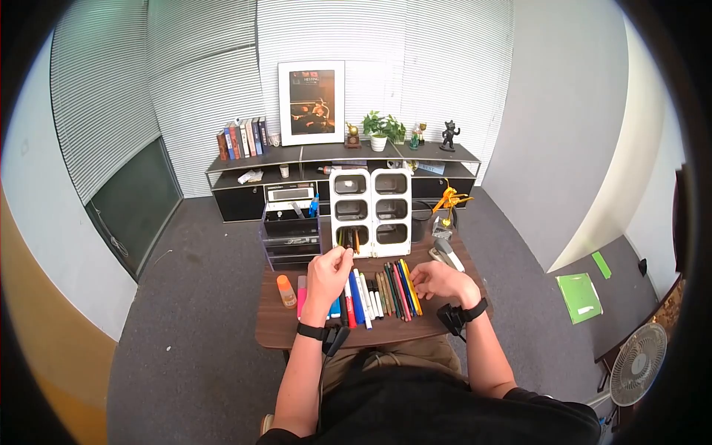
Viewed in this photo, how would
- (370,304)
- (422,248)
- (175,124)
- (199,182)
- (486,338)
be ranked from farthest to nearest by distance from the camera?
(199,182)
(175,124)
(422,248)
(370,304)
(486,338)

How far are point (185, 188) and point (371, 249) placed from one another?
229.2cm

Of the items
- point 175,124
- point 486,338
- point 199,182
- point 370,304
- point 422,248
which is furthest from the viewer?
point 199,182

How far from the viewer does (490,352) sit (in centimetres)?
32.0

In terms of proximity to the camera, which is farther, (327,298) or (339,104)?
(339,104)

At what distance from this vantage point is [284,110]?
1.62 meters

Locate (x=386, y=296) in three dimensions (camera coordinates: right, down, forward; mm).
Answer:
(101, 178, 518)

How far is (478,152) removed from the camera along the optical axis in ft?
7.16

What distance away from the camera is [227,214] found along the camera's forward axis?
1741 mm

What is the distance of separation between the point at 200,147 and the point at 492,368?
242.3cm

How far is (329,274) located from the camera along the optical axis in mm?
421

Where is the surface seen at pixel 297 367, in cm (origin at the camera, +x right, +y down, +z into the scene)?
(-9.0, 27.9, 36.3)

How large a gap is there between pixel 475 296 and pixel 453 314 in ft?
0.18

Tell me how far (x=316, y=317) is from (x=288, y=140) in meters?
1.65

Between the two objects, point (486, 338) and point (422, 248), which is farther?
point (422, 248)

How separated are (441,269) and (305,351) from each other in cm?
31.6

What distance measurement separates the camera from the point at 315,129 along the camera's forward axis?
173.4 cm

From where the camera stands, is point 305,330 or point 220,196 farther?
point 220,196

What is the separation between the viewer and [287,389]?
339 millimetres

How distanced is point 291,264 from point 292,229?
0.10 metres

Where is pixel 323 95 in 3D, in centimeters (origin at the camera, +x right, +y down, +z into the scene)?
(-16.3, -99.8, 160.1)

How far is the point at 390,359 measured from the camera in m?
0.50

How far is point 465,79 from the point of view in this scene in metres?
1.73
